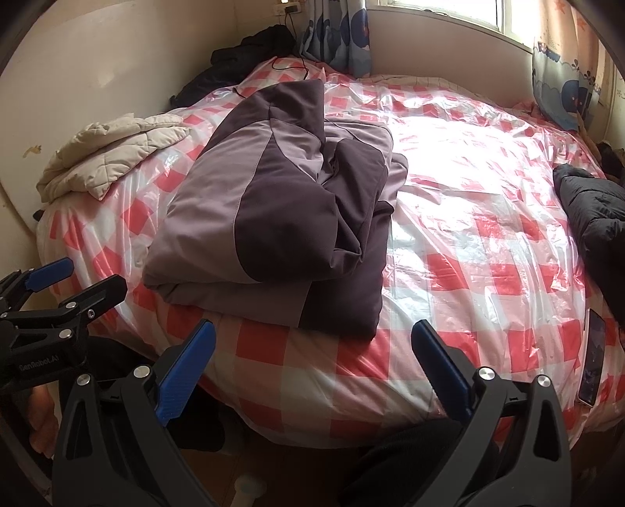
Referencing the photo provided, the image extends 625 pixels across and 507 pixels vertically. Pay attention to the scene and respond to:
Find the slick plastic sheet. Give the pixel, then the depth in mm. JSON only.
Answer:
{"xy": [488, 234], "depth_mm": 318}

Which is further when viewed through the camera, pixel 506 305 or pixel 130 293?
pixel 130 293

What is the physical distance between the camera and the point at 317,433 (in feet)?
0.743

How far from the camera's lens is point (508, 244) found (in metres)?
0.299

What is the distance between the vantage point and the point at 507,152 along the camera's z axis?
1.564ft

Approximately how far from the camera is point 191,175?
26.3 cm

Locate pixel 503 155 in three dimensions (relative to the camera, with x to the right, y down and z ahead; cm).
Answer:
(53.2, -27.7, 46.6)

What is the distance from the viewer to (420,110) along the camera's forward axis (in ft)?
2.105

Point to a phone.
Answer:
[592,355]

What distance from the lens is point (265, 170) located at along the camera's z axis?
0.223 metres

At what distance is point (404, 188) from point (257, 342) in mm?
352

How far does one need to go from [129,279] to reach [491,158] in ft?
2.663

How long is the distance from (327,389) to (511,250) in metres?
0.348

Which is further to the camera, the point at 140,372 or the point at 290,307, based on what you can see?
the point at 290,307

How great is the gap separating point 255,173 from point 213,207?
2.08 inches

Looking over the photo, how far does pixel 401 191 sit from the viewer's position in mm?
398

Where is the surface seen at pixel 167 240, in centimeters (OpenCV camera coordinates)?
(-14.5, -1.5, 21.2)

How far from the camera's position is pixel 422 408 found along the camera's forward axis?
0.624 ft

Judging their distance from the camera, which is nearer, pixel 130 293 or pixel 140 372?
pixel 140 372
